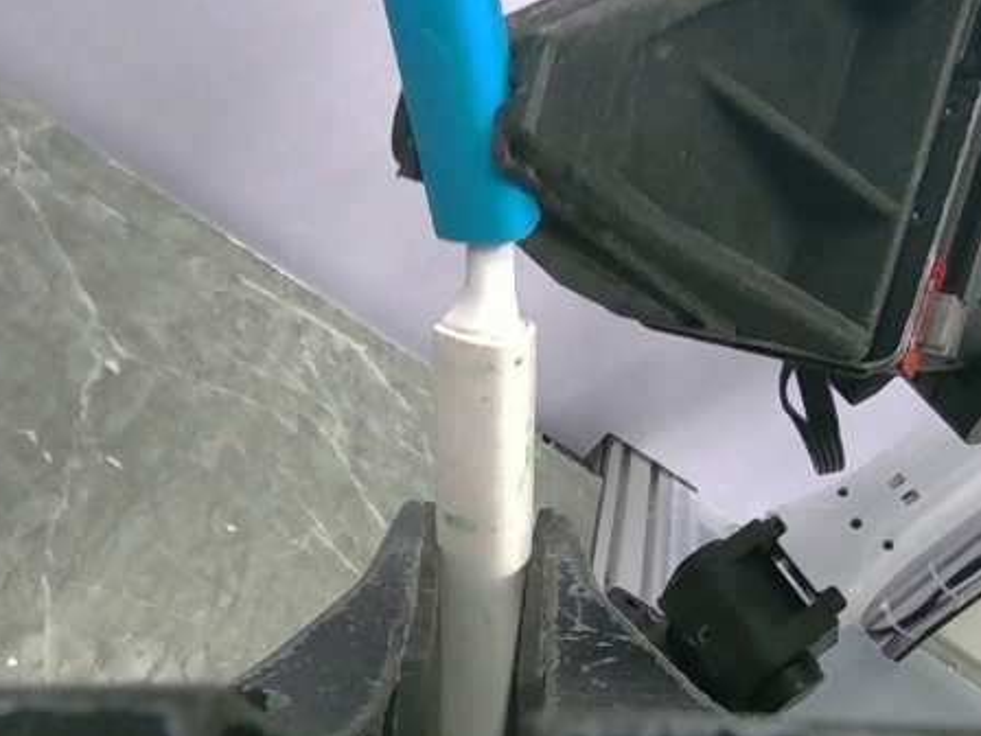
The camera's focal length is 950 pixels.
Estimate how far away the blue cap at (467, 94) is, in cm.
10.0
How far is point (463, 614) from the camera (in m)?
0.101
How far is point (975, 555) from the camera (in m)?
0.746
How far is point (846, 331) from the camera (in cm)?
14.0
